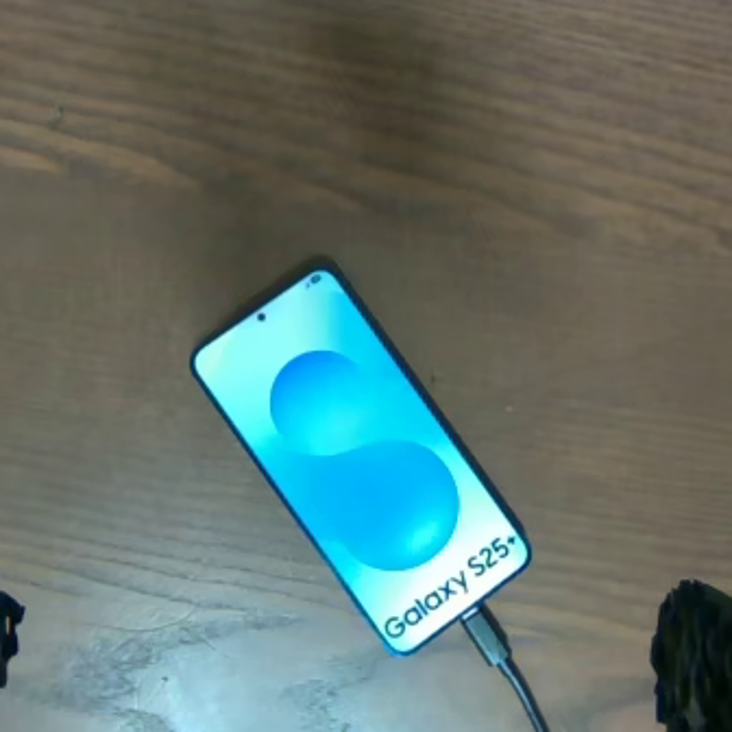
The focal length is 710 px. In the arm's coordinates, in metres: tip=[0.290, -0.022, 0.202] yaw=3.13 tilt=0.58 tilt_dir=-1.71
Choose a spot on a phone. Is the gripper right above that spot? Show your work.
Phone: at (362, 458)
Spot straight below the gripper: (288, 512)
Error right in the image ≈ 0.031 m
Error up in the image ≈ 0.022 m
Image right, in the arm's axes = (cos(yaw), sin(yaw)) = (cos(3.13), sin(3.13)) = (-1.000, 0.012)
Image up, in the arm's axes = (-sin(yaw), cos(yaw)) = (-0.012, -1.000)
Move = error right × image right + error up × image up = 0.031 × (-1.000, 0.012) + 0.022 × (-0.012, -1.000) = (-0.031, -0.022) m
Goal = tip + move = (0.290, -0.022) + (-0.031, -0.022) = (0.259, -0.044) m
Distance to move = √((-0.031)² + (-0.022)²) = 0.038 m
Lined up (within 0.02 m)? 0.038 ≥ 0.02, so no
